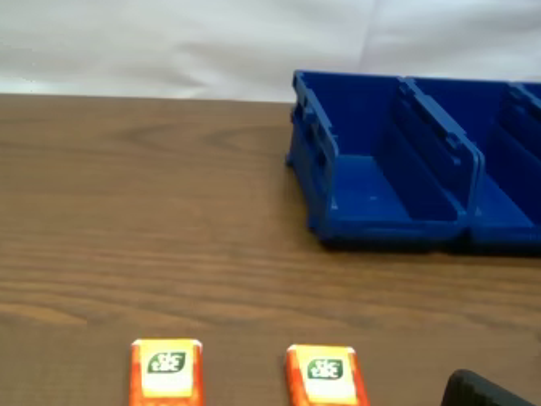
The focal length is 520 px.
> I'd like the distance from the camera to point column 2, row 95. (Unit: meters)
0.550
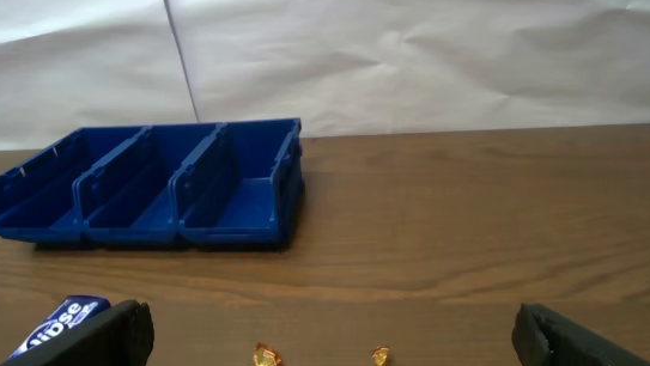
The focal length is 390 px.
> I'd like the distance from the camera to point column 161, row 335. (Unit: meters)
0.313
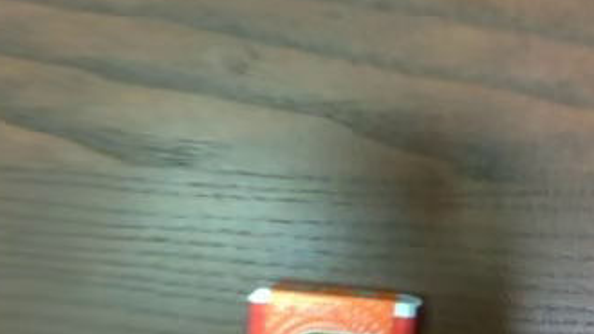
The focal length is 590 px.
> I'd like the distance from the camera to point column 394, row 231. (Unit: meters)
0.143
